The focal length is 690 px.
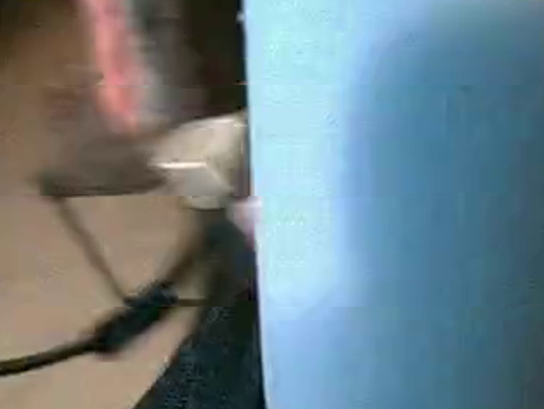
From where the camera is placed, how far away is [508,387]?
0.06 metres

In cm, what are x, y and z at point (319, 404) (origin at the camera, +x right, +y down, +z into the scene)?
(0.5, 1.9, 6.5)

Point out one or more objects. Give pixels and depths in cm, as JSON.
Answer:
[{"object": "leg", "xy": [494, 215], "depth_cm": 5.2}]

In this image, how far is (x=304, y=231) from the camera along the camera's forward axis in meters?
0.06

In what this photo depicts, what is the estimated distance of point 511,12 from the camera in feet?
0.16

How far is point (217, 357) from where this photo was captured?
0.251ft

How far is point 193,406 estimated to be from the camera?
0.07 m

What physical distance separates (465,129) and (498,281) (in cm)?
1.3

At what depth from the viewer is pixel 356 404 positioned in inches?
2.47

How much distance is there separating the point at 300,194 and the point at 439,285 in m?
0.01

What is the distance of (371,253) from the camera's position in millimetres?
57

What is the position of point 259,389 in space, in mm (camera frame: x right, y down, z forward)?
(-1, 20, 74)

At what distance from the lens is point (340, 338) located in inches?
2.42

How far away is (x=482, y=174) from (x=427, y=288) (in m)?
0.01
